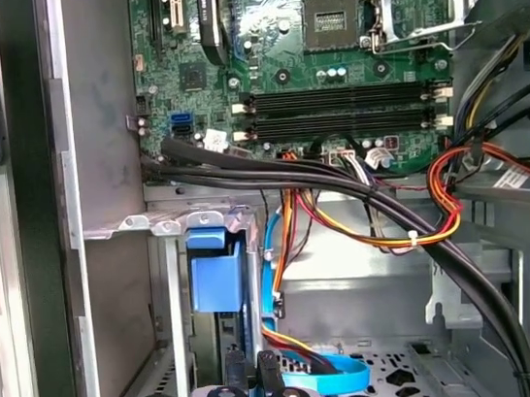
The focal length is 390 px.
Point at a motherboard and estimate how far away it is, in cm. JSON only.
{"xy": [257, 67], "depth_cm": 30.6}
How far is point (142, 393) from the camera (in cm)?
25.1
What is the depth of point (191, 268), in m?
0.18
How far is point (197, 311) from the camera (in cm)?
18.2
